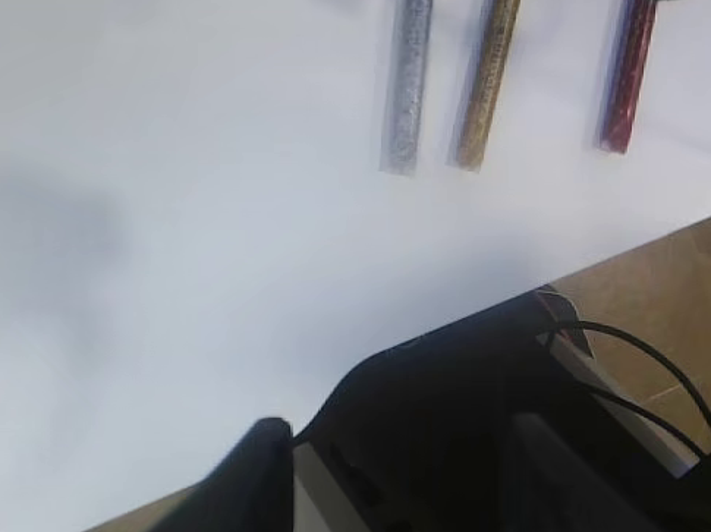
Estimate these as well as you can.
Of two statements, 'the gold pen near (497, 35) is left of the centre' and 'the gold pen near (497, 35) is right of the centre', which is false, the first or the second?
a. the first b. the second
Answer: a.
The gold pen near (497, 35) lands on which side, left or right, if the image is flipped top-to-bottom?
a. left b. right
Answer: b.
